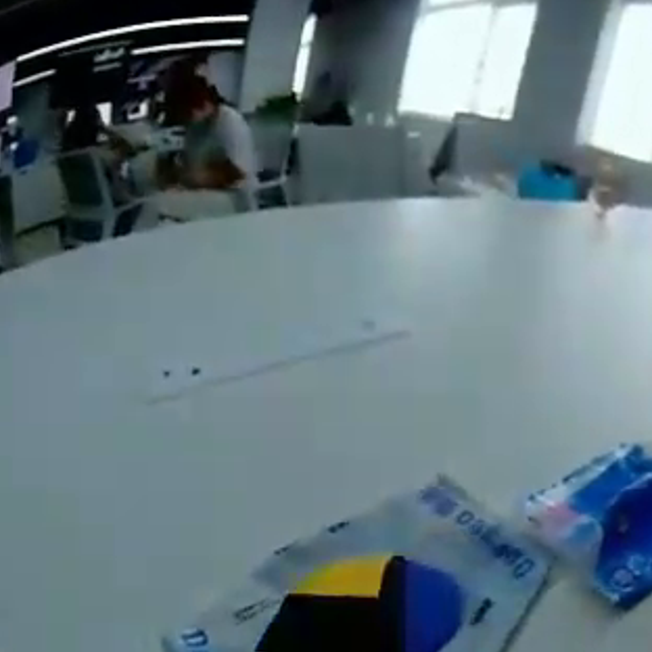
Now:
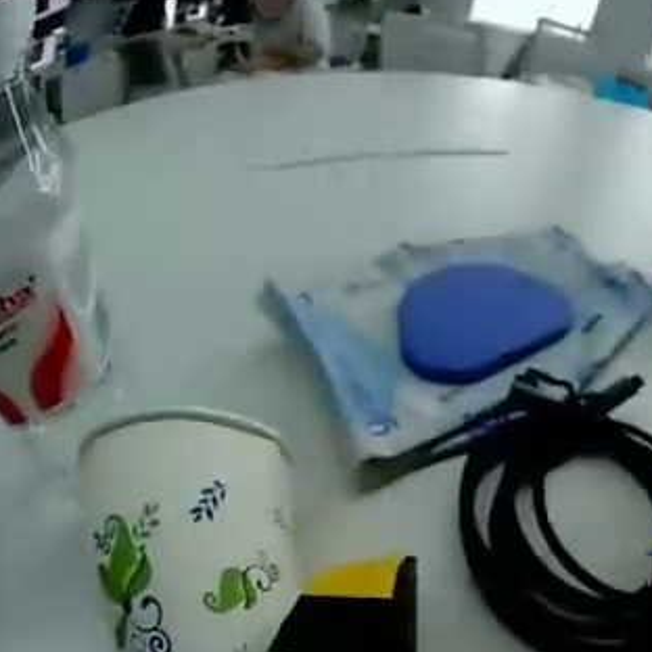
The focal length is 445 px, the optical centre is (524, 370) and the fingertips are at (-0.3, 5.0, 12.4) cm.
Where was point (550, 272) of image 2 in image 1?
[435, 549]
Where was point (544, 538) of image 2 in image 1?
out of view
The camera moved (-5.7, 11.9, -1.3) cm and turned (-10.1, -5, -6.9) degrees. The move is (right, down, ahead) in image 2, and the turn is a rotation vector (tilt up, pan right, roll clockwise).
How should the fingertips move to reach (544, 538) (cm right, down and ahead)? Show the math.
Match in image 1: out of view, so can't triangulate
Estimated depth ≈ 15.2 cm
Right of the camera ≈ 0.7 cm
Down from the camera ≈ 6.0 cm
Offset = (right, down, depth) − fingertips = (0.7, 6.0, 15.2) − (-0.3, 5.0, 12.4) = (1.0, 1.0, 2.8) cm
Would closing now pinch that exact spot? no
